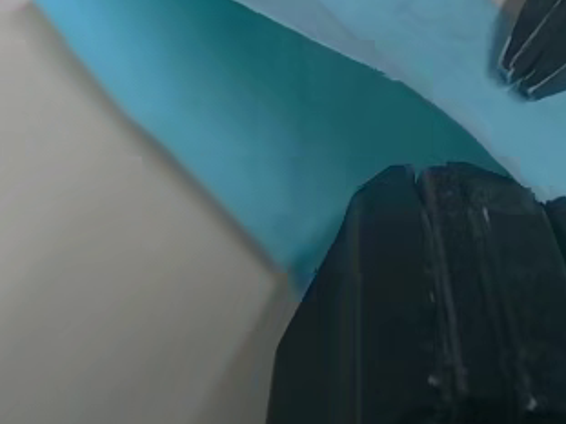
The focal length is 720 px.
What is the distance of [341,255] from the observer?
72 millimetres

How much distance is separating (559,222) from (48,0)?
86 millimetres

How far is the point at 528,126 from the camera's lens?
11.4cm

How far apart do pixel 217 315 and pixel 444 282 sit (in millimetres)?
45

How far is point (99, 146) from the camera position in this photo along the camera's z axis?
0.11m

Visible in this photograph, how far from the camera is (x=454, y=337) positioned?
2.31 inches

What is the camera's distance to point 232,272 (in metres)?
0.10

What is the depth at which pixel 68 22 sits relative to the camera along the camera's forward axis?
0.12 metres

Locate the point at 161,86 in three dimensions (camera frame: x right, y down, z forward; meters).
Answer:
(-0.018, -0.019, 0.111)

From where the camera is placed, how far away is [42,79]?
11.5cm

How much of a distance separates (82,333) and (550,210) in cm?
6.3

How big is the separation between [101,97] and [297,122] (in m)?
0.03

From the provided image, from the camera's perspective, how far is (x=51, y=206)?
10.8 centimetres

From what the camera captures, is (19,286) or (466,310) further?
(19,286)

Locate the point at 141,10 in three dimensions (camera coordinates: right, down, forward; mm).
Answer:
(-23, -33, 116)

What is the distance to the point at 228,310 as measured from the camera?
0.10 meters

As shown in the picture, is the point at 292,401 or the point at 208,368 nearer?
the point at 292,401

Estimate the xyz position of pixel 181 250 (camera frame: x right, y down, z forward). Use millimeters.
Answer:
(-14, 5, 105)
